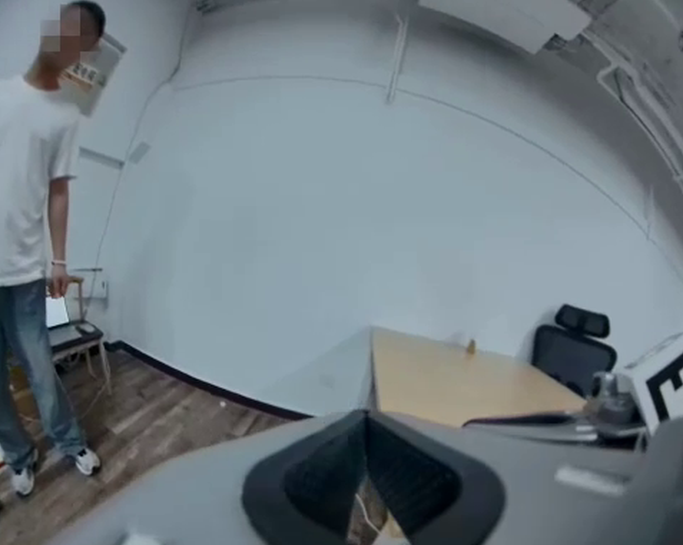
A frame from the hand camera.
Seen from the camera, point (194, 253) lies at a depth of 1.3 meters.
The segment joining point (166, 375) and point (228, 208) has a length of 1.3 meters.
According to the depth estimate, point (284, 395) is 1.3 meters from the camera.
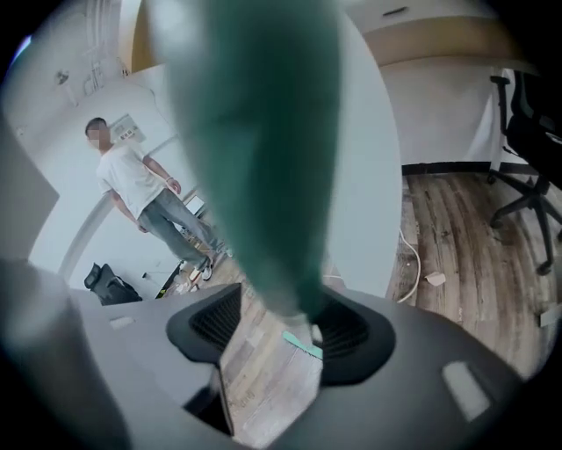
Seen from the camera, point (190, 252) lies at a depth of 1.1 meters.
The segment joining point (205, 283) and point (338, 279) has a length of 1.2 meters.
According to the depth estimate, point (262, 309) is 0.7 meters from the camera.
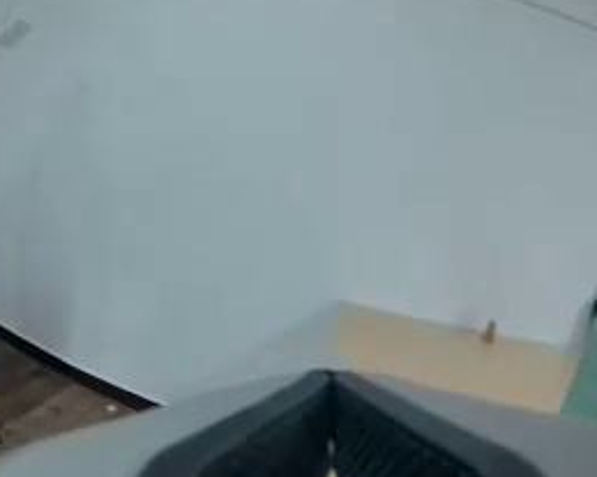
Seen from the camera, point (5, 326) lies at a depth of 1.6 meters.
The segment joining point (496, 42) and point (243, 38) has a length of 1.1 meters.
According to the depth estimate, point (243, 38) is 1.3 meters from the camera.
